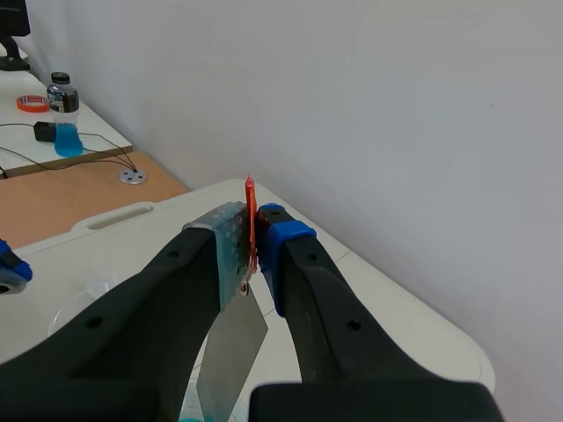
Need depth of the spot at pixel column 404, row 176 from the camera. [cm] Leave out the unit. 59.2
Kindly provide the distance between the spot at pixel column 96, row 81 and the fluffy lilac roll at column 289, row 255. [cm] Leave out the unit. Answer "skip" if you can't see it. skip
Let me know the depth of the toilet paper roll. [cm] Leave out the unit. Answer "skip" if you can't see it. skip
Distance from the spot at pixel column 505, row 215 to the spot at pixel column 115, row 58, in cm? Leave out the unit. 107.8
